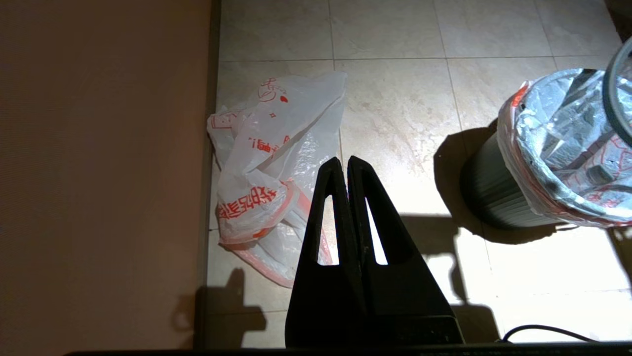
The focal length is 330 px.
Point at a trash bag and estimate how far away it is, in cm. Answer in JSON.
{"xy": [567, 156], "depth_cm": 62.1}
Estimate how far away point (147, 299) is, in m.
0.435
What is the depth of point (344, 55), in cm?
96.0
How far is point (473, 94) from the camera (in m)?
0.935
